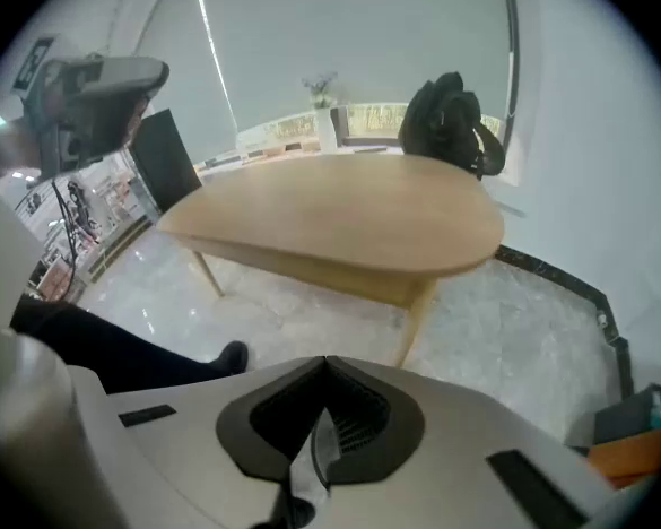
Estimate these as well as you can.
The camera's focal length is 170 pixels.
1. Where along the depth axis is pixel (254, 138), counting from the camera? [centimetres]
120.5 centimetres
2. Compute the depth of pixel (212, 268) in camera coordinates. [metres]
0.942 metres
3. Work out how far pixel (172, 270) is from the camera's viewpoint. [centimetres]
101.8 centimetres
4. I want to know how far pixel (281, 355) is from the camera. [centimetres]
54.6 centimetres
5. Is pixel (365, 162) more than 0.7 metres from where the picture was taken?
no
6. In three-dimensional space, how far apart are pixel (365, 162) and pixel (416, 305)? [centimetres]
38.2 centimetres
